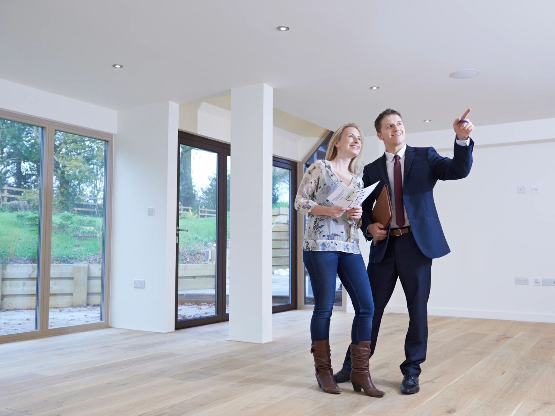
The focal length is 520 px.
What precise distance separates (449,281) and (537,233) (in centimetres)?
118

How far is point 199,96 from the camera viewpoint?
508 cm

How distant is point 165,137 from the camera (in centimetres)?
521

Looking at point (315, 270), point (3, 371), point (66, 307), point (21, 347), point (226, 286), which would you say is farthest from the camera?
point (226, 286)

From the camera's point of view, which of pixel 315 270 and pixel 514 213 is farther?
pixel 514 213

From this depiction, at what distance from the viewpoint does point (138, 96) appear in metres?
5.09

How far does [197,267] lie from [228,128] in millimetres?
1667

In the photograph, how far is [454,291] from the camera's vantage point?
6.58 m

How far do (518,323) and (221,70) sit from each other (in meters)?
4.34

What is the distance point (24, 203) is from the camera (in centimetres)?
474

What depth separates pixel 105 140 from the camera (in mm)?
5567

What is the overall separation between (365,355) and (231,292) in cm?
219

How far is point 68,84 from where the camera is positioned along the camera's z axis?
15.4 feet

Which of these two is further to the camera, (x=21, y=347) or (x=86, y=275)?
(x=86, y=275)

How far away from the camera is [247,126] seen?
15.2 feet

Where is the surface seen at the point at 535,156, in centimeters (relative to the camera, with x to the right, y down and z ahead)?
(310, -62, 625)

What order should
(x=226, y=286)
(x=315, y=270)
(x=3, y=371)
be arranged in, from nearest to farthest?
(x=315, y=270) < (x=3, y=371) < (x=226, y=286)

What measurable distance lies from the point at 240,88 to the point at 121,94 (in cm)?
121

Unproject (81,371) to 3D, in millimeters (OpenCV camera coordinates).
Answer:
(-1247, 1043, 3286)

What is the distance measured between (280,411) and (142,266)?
3.23 m

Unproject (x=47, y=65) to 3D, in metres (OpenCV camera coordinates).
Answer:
(-1.88, -1.16, 4.21)

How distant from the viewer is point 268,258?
4535 millimetres

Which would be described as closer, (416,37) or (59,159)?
(416,37)
